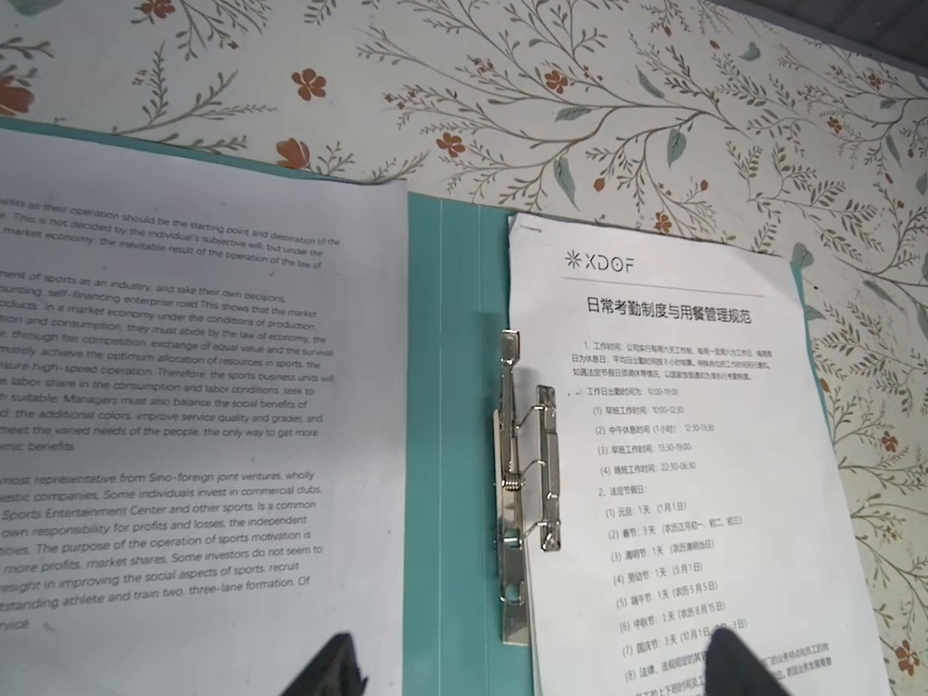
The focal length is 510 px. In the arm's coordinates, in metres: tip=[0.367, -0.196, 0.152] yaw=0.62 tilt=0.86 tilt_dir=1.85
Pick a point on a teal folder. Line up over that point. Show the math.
Teal folder: at (457, 465)
Going straight down, the gripper lands at: (410, 604)
Offset right in the image ~ 0.017 m
Offset up in the image ~ 0.055 m
Image right, in the arm's axes = (cos(yaw), sin(yaw)) = (cos(0.62), sin(0.62)) = (0.814, 0.581)
Image up, in the arm's axes = (-sin(yaw), cos(yaw)) = (-0.581, 0.814)
Move = offset right * image right + offset up * image up = 0.017 * (0.814, 0.581) + 0.055 * (-0.581, 0.814) = (-0.018, 0.055) m
Target = tip + move = (0.367, -0.196) + (-0.018, 0.055) = (0.349, -0.141) m
Length of the move = sqrt((-0.018)**2 + 0.055**2) = 0.058 m
Lined up to begin with (within 0.02 m)? 0.058 >= 0.02, so no
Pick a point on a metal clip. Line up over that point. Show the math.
Metal clip: at (527, 465)
Going straight down, the gripper lands at: (410, 604)
Offset right in the image ~ 0.048 m
Offset up in the image ~ 0.055 m
Image right, in the arm's axes = (cos(yaw), sin(yaw)) = (cos(0.62), sin(0.62)) = (0.814, 0.581)
Image up, in the arm's axes = (-sin(yaw), cos(yaw)) = (-0.581, 0.814)
Move = offset right * image right + offset up * image up = 0.048 * (0.814, 0.581) + 0.055 * (-0.581, 0.814) = (0.007, 0.073) m
Target = tip + move = (0.367, -0.196) + (0.007, 0.073) = (0.374, -0.123) m
Length of the move = sqrt(0.007**2 + 0.073**2) = 0.073 m
Lined up to begin with (within 0.02 m)? 0.073 >= 0.02, so no
